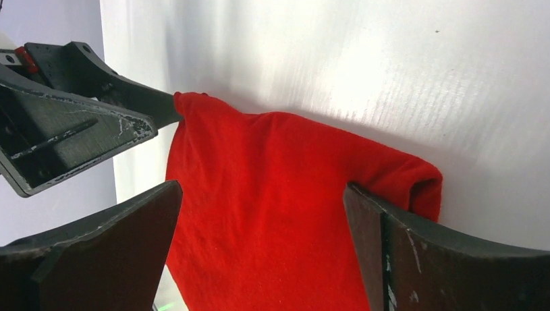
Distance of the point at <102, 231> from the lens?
Relative to the camera, the point at <102, 231> sits at a depth of 8 centimeters.
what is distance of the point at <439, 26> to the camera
The distance between the lens and the point at <439, 26> is 11 centimeters.
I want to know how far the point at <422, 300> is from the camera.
The range from the camera to the point at <422, 300> is 8 centimeters.
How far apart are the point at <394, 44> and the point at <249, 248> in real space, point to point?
The estimated distance from the point at <249, 248> to the point at <394, 44> is 16 centimeters.
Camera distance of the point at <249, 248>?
Looking through the camera, the point at <249, 248> is about 21 centimeters away.
